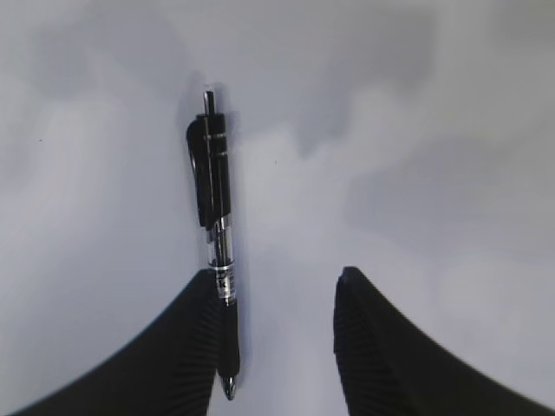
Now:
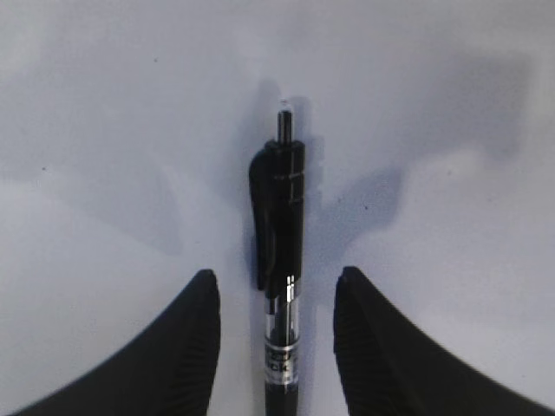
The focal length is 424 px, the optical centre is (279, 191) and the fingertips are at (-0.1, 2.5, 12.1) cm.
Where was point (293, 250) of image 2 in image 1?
[222, 190]
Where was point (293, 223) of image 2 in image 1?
[220, 169]
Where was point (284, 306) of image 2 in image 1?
[219, 234]
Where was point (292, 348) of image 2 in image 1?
[228, 268]
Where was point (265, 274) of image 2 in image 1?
[204, 212]
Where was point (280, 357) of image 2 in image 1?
[219, 275]
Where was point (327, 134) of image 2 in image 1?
[243, 108]
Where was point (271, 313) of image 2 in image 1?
[211, 241]
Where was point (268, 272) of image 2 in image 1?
[206, 211]
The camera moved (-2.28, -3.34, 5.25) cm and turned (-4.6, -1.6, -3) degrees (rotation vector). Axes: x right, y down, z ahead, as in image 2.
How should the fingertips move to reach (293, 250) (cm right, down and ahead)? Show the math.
Match in image 1: (222, 190)
Lens distortion: small
Corrected for the turn = (222, 190) rotated by (4.6, 1.6, 3) degrees = (235, 153)
Shift in y = 153 − 250 = -97 px
Pixels from centre = 153 − 191 = -38 px
Depth = (focal length × move down − pixels from centre × move ahead) / shift = (424 × (-3.34) − (-38) × 5.25) / (-97) = (-1416.16 − (-199.5)) / (-97) = -1216.66 / (-97) = 12.5 cm
Right of the camera = (x − centre x) × depth / focal length = (293 − 279) × 12.5 / 424 = 0.4 cm
Down from the camera = (y − centre y) × depth / focal length = (250 − 191) × 12.5 / 424 = 1.7 cm
Offset = (right, down, depth) − fingertips = (0.4, 1.7, 12.5) − (-0.1, 2.5, 12.1) = (0.5, -0.8, 0.4) cm
If I closed now, would that point be between the fingertips? maybe
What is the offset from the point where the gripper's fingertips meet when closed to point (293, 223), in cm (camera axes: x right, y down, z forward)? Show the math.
Match in image 1: (220, 169)
Lens distortion: small
Corrected for the turn = (220, 169) rotated by (4.6, 1.6, 3) degrees = (234, 132)
Shift in y = 132 − 223 = -91 px
Pixels from centre = 132 − 191 = -59 px
Depth = (focal length × move down − pixels from centre × move ahead) / shift = (424 × (-3.34) − (-59) × 5.25) / (-91) = (-1416.16 − (-309.75)) / (-91) = -1106.41 / (-91) = 12.2 cm
Right of the camera = (x − centre x) × depth / focal length = (293 − 279) × 12.2 / 424 = 0.4 cm
Down from the camera = (y − centre y) × depth / focal length = (223 − 191) × 12.2 / 424 = 0.9 cm
Offset = (right, down, depth) − fingertips = (0.4, 0.9, 12.2) − (-0.1, 2.5, 12.1) = (0.5, -1.6, 0.1) cm
If I closed now, would that point be between the fingertips? maybe
